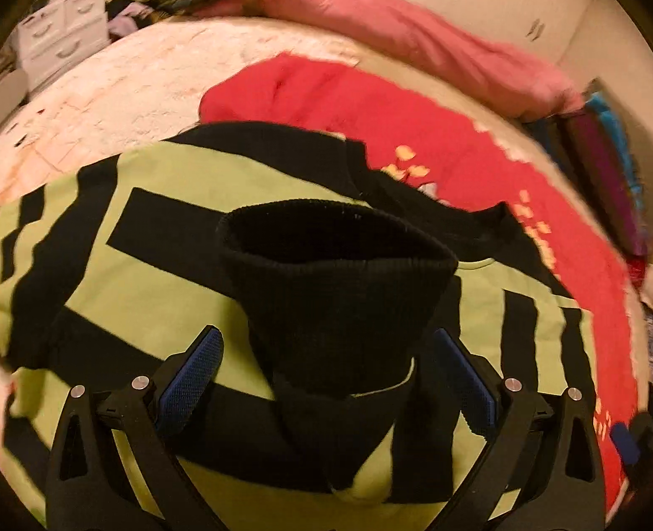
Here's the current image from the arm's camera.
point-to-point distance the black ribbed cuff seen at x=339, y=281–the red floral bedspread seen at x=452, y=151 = 9.3 inches.
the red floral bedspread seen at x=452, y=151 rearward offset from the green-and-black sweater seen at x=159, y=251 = 4.5 inches.
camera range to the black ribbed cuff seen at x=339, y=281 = 2.5 inches.
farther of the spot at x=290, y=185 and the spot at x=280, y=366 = The spot at x=290, y=185.
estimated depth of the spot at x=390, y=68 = 15.0 inches.
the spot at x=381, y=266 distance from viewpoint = 2.5 inches.
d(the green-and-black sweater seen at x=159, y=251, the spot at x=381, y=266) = 4.3 inches.
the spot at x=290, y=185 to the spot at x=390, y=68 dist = 16.9 inches.
